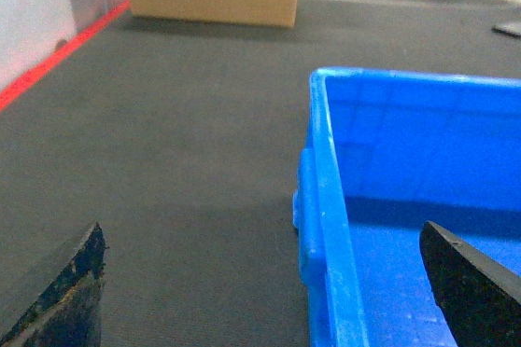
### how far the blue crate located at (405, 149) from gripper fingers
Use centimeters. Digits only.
35.6

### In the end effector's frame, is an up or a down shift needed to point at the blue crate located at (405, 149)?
down

